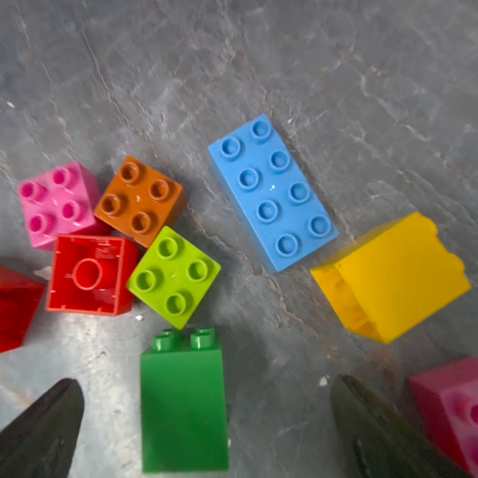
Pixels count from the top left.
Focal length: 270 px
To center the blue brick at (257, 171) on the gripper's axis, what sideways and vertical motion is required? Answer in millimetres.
right by 22 millimetres, up by 59 millimetres
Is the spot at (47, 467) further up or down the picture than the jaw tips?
down
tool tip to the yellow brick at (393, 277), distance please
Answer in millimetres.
79 millimetres
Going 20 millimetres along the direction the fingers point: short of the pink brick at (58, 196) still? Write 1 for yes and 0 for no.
1
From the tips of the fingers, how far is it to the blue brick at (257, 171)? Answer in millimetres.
86 millimetres
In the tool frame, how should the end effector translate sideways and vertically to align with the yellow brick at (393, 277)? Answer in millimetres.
right by 69 millimetres, up by 31 millimetres
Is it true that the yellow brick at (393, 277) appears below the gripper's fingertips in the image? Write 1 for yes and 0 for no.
0
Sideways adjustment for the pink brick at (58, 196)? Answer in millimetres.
left by 71 millimetres
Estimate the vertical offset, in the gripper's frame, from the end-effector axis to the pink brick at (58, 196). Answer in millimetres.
up by 48 millimetres
